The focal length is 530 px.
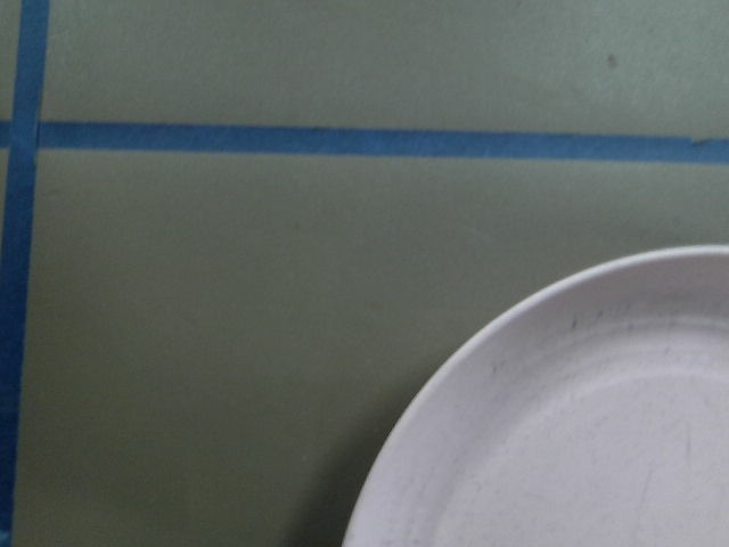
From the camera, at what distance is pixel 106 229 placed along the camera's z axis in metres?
0.18

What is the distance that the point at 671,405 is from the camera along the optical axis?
0.17 m

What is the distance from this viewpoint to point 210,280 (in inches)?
7.08

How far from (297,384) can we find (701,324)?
0.13 m

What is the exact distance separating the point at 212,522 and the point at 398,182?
129 millimetres

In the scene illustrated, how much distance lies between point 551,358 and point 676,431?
0.162 feet

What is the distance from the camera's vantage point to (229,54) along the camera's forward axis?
0.615 feet

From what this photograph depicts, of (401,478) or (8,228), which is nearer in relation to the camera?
(401,478)

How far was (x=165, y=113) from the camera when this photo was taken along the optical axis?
185 mm

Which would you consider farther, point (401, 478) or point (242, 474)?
point (242, 474)

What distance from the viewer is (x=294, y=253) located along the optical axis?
182mm

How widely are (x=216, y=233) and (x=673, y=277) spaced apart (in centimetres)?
14.6

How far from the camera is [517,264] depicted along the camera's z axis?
0.604ft

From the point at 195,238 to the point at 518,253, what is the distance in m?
0.11

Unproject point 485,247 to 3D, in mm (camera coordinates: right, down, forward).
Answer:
(42, -10, 184)

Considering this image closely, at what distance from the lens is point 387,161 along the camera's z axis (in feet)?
0.61

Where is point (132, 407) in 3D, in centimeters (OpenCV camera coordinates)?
(-7.7, 4.3, 17.5)

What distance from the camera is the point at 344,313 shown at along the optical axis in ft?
0.59

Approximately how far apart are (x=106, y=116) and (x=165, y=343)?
82 mm

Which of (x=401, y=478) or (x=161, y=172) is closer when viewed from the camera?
(x=401, y=478)

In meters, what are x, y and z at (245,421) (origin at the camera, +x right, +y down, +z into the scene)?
(-0.040, 0.048, 0.176)
